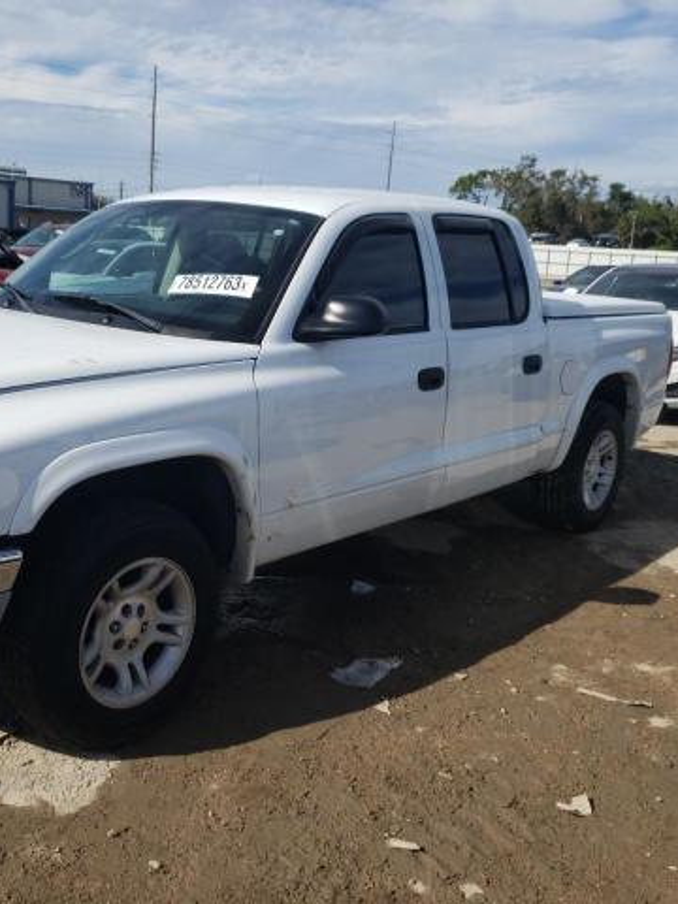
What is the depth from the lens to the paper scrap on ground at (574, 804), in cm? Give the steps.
Opposite edges: (557, 809), (591, 799)
Physical span parallel to the image plane ≈ 11.6 cm
Apparent span = √((591 − 557)² + (809 − 799)²) = 35 px
Focal length ≈ 980 px
Distance from the camera = focal length × physical span ÷ apparent span = 980 × 11.6 ÷ 35 = 324.8 cm
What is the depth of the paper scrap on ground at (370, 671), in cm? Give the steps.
Opposite edges: (332, 671), (397, 669)
Physical span parallel to the image plane ≈ 26.8 cm
Apparent span = √((397 − 332)² + (671 − 669)²) = 65 px
Distance from the camera = focal length × physical span ÷ apparent span = 980 × 26.8 ÷ 65 = 404.1 cm
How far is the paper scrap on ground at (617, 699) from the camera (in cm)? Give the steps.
Opposite edges: (575, 690), (652, 707)
Physical span parallel to the image plane ≈ 31.9 cm
Apparent span = √((652 − 575)² + (707 − 690)²) = 79 px
Distance from the camera = focal length × physical span ÷ apparent span = 980 × 31.9 ÷ 79 = 395.7 cm
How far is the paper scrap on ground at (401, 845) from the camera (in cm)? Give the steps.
Opposite edges: (385, 842), (422, 847)
Physical span parallel to the image plane ≈ 11.2 cm
Apparent span = √((422 − 385)² + (847 − 842)²) = 37 px
Distance from the camera = focal length × physical span ÷ apparent span = 980 × 11.2 ÷ 37 = 296.6 cm
